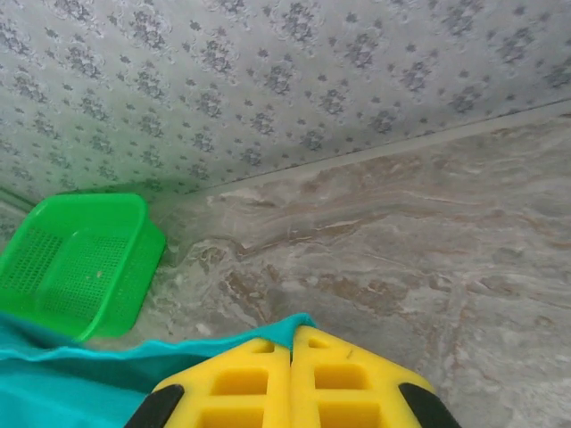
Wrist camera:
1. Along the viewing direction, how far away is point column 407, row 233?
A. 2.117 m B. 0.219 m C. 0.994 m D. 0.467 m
D
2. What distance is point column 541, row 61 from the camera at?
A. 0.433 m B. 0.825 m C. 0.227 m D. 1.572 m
A
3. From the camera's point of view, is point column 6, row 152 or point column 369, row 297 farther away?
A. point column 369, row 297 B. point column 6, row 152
B
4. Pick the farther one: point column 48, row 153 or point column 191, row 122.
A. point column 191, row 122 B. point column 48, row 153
B
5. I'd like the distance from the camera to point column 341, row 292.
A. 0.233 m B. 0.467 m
B
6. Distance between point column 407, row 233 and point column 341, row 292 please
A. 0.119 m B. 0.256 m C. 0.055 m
A
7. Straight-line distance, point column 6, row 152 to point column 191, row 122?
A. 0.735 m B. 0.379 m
B
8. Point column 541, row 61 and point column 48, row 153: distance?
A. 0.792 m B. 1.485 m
A
